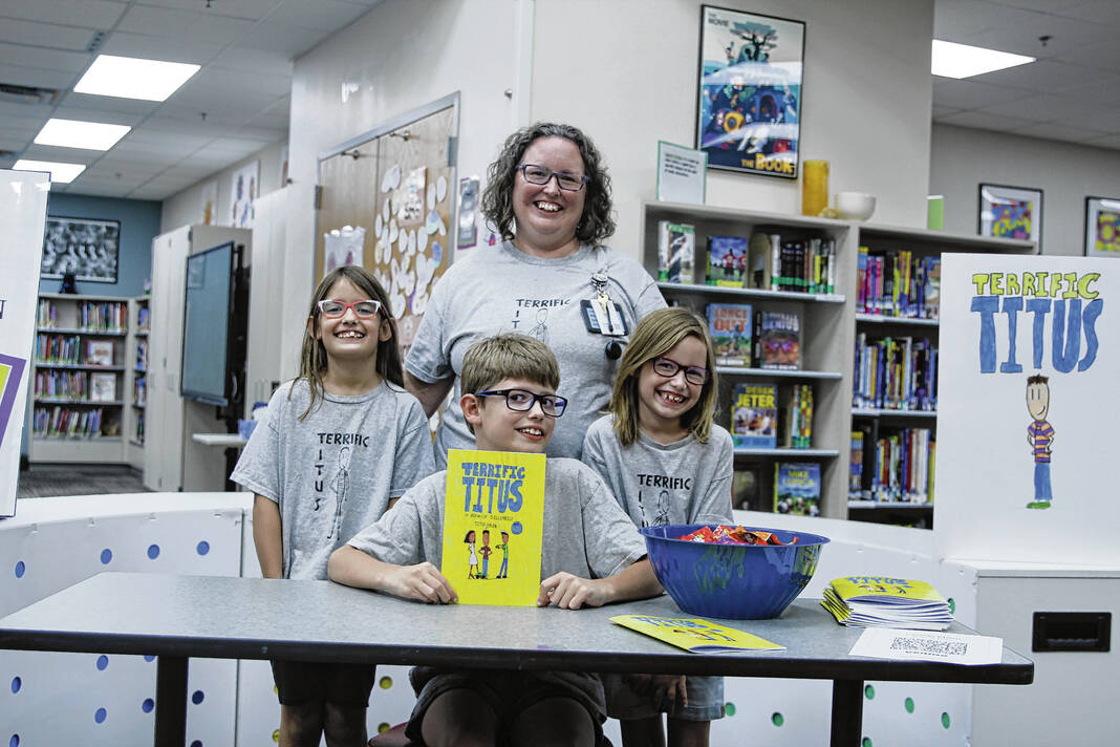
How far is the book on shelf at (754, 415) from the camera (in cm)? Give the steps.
Endpoints: (754, 383), (754, 448)
True size ≈ 25.4 cm
Size in pixels = 448 − 383 = 65 px
Focal length ≈ 1050 px
Distance from the camera = focal length × true size / size in pixels = 1050 × 25.4 / 65 = 410.3 cm
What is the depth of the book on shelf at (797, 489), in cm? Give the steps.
Endpoints: (798, 462), (798, 515)
True size ≈ 20.9 cm
Size in pixels = 515 − 462 = 53 px
Distance from the camera = focal length × true size / size in pixels = 1050 × 20.9 / 53 = 414.1 cm
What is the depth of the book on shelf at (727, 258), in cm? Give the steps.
Endpoints: (727, 236), (727, 287)
True size ≈ 19.7 cm
Size in pixels = 287 − 236 = 51 px
Distance from the camera = focal length × true size / size in pixels = 1050 × 19.7 / 51 = 405.6 cm
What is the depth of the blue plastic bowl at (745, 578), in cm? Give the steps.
Endpoints: (640, 532), (829, 541)
True size ≈ 26.8 cm
Size in pixels = √((829 − 640)² + (541 − 532)²) = 189 px
Distance from the camera = focal length × true size / size in pixels = 1050 × 26.8 / 189 = 148.9 cm
